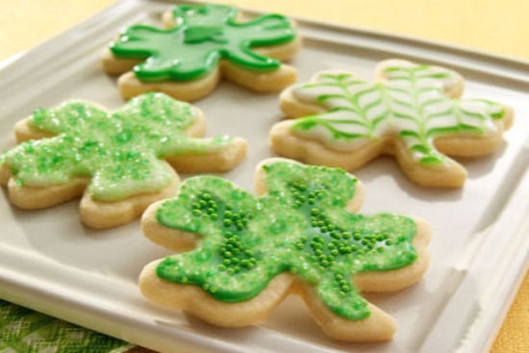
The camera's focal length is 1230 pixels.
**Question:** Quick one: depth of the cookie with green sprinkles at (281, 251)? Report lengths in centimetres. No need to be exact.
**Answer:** 31 centimetres

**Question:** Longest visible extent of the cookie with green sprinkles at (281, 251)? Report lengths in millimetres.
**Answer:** 73 millimetres

